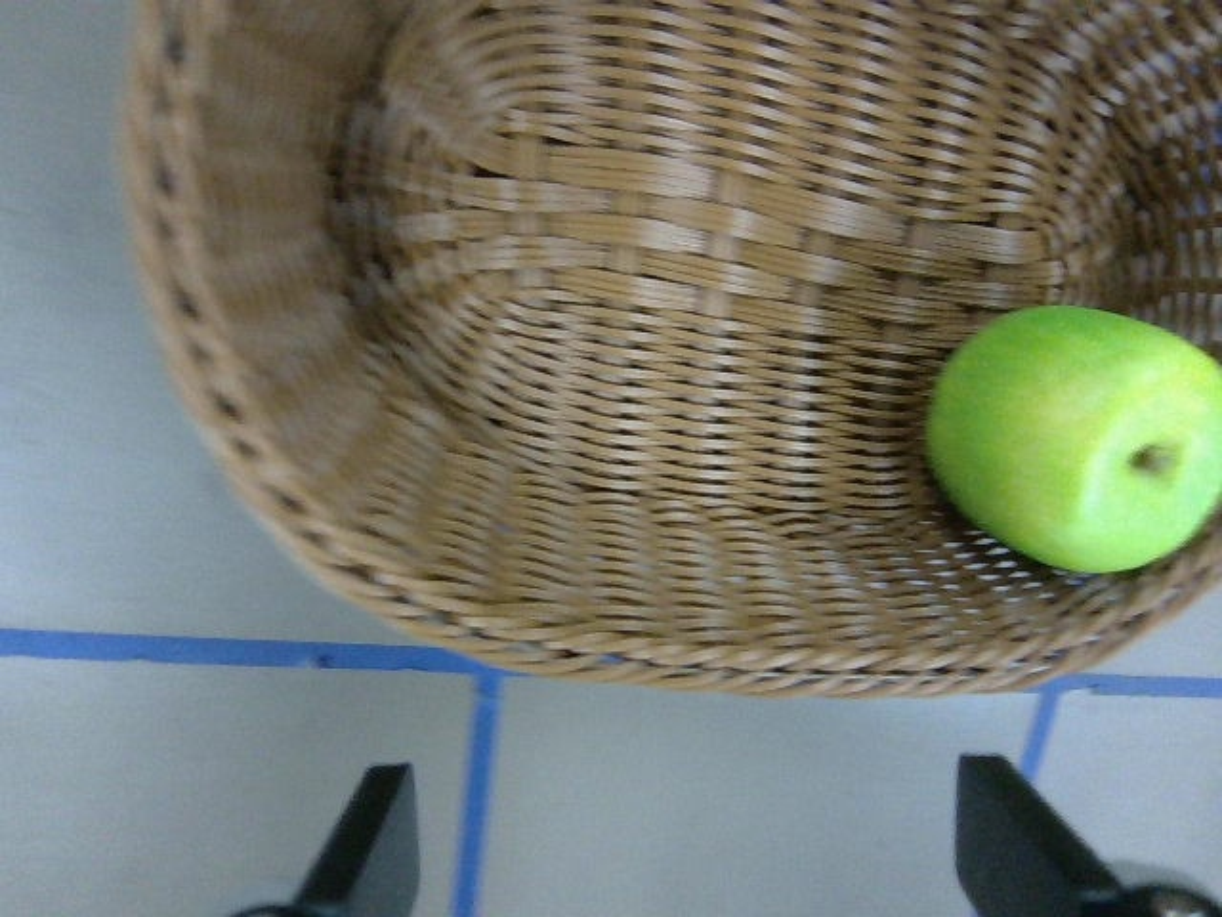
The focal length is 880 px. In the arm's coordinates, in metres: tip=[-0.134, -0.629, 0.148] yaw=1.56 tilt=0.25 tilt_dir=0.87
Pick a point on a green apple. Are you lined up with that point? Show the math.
Green apple: at (1075, 430)
Where the gripper would land: (586, 569)
Gap right in the picture ~ 0.140 m
Gap up in the picture ~ 0.040 m
Picture right, in the arm's axes = (cos(yaw), sin(yaw)) = (cos(1.56), sin(1.56)) = (0.011, 1.000)
Picture up, in the arm's axes = (-sin(yaw), cos(yaw)) = (-1.000, 0.011)
Move = gap right * picture right + gap up * picture up = 0.140 * (0.011, 1.000) + 0.040 * (-1.000, 0.011) = (-0.038, 0.140) m
New position = tip + move = (-0.134, -0.629) + (-0.038, 0.140) = (-0.172, -0.489) m
Distance to move = sqrt((-0.038)**2 + 0.140**2) = 0.145 m
Lined up (within 0.02 m)? 0.145 >= 0.02, so no
